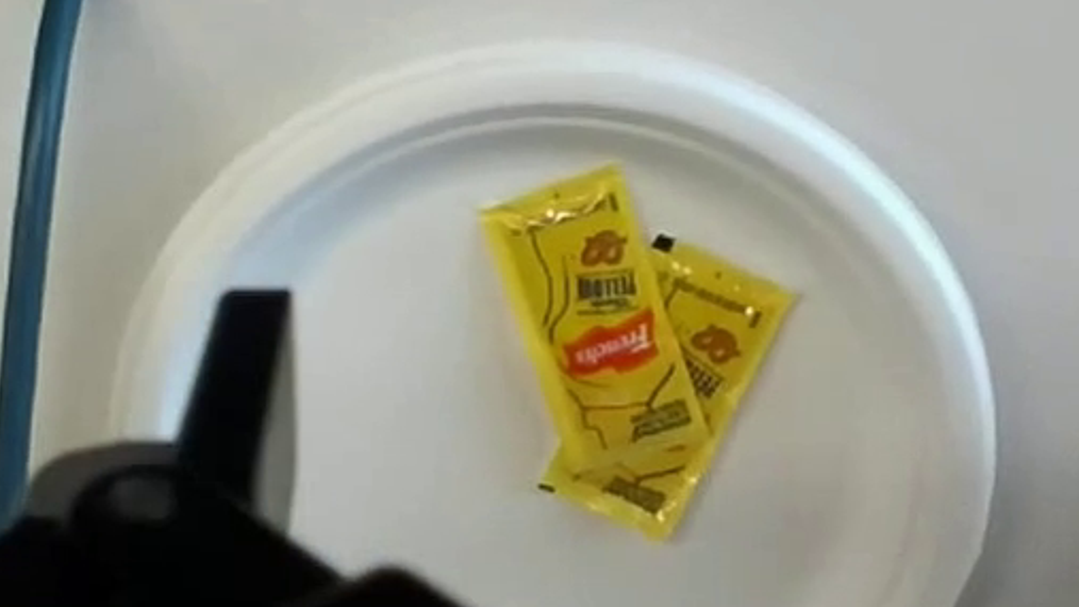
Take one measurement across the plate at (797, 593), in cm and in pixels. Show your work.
Actual size ≈ 21.5 cm
Edge pixels: (227, 168), (982, 538)
Apparent size = √((982 - 227)² + (538 - 168)²) = 841 px
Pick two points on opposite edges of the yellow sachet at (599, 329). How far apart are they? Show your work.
Actual size ≈ 3.7 cm
Edge pixels: (528, 353), (663, 308)
Apparent size = √((663 - 528)² + (353 - 308)²) = 142 px
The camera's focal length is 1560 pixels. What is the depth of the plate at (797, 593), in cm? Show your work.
Depth = focal length · actual size / apparent size = 1560 · 21.5 / 841 = 39.9 cm
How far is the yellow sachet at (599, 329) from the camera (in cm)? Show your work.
Depth = focal length · actual size / apparent size = 1560 · 3.7 / 142 = 40.6 cm
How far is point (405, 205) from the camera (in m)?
0.401
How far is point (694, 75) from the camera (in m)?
0.375
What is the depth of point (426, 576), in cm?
43.6
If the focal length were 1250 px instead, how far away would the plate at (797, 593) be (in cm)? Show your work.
Depth = focal length · actual size / apparent size = 1250 · 21.5 / 841 = 32.0 cm
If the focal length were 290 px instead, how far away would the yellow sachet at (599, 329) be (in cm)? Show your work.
Depth = focal length · actual size / apparent size = 290 · 3.7 / 142 = 7.6 cm
